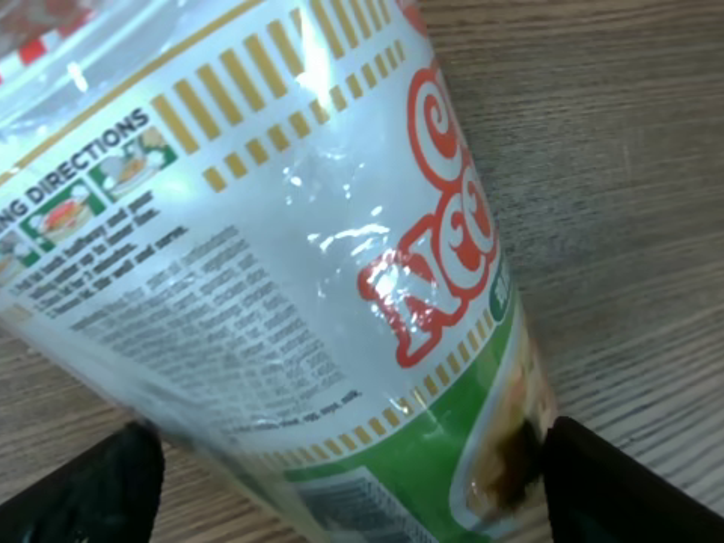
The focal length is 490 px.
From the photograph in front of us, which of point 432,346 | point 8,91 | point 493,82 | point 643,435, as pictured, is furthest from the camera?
point 643,435

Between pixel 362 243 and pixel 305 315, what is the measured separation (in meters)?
0.013

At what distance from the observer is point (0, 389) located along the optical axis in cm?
12.4

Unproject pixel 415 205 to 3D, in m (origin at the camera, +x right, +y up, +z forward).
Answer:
(0.008, 0.009, 0.070)

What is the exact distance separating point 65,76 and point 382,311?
48 millimetres

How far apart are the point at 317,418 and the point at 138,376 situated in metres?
0.026

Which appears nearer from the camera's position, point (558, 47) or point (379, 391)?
point (379, 391)

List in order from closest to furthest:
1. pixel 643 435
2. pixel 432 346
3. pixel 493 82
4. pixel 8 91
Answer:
pixel 8 91
pixel 432 346
pixel 493 82
pixel 643 435

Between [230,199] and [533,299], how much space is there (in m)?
0.143

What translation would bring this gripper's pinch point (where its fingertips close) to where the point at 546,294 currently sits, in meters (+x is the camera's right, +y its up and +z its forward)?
(0.070, 0.025, 0.084)

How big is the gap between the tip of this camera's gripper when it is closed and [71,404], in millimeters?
84

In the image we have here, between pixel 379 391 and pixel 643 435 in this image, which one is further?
pixel 643 435

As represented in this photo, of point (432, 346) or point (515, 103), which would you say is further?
point (515, 103)

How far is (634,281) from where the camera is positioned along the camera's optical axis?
193 mm

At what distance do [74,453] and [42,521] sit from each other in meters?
0.083

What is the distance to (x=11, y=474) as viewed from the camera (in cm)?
12.7

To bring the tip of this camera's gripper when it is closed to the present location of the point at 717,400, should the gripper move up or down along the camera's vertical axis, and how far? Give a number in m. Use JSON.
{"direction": "down", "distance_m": 0.023}

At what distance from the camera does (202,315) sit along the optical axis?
0.209 ft

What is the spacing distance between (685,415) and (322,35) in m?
0.226

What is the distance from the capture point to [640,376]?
19.9 cm

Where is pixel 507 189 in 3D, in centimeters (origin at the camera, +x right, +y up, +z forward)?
(5.0, 2.8, 17.0)

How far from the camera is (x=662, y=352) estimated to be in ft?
0.661

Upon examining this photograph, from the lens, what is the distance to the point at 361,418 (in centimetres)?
7.2

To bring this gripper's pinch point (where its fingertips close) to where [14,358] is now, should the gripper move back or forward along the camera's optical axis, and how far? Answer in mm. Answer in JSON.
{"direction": "forward", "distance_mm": 30}

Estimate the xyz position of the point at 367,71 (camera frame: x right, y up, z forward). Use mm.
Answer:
(1, 26, 64)

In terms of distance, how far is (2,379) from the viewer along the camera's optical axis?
0.124 m

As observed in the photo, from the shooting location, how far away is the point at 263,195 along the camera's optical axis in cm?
6.1
